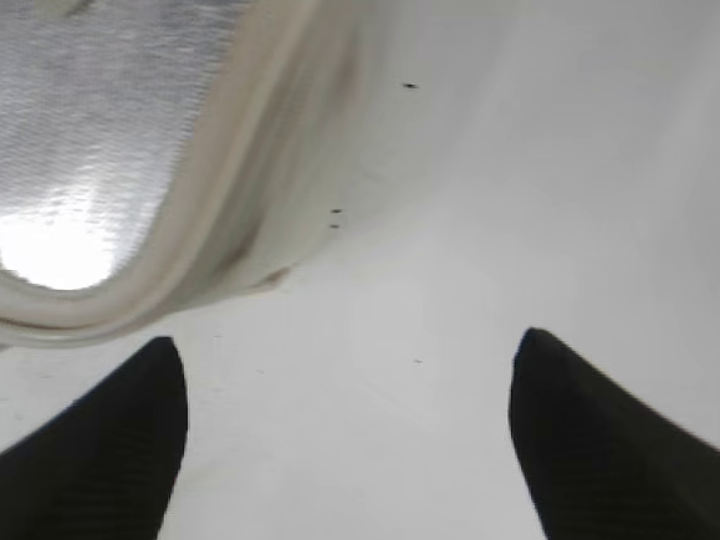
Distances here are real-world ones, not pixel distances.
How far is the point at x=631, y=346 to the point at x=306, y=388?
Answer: Around 13.7 cm
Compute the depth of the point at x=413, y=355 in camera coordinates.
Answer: Around 26.3 cm
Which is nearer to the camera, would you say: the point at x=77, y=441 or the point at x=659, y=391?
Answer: The point at x=77, y=441
